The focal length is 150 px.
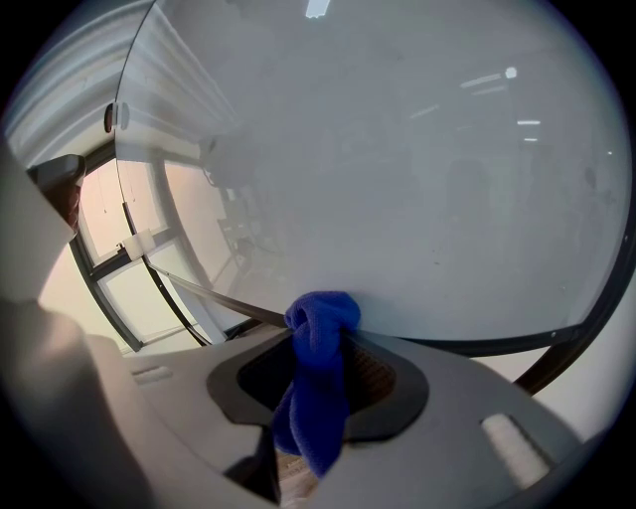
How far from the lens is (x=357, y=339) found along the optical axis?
0.08 metres

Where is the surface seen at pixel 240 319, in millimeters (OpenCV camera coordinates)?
(-608, 517, 1041)

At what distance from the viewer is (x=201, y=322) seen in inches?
32.58

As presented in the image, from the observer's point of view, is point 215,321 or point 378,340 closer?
point 378,340

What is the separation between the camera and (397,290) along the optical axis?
0.08m

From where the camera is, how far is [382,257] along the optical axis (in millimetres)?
75

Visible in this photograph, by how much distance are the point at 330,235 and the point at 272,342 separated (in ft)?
0.23

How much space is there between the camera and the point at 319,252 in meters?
0.09

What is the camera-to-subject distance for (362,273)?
84 millimetres

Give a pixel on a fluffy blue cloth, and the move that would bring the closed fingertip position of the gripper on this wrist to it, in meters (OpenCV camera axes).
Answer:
(320, 324), offset (0.008, -0.009, -0.019)

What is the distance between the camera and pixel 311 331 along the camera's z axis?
8.8 centimetres

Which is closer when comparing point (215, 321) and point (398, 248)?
point (398, 248)

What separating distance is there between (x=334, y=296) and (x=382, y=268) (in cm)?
4.0

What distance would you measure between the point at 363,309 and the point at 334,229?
57 mm

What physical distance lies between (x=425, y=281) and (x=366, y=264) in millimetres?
33

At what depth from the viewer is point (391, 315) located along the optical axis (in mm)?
82

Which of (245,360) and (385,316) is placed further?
(385,316)

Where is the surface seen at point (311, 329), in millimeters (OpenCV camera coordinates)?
(-5, 48, 88)
